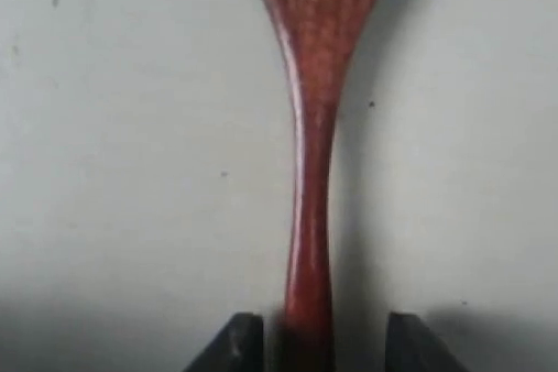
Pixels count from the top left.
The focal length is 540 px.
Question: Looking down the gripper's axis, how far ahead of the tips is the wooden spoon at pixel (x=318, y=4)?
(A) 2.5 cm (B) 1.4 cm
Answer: (B) 1.4 cm

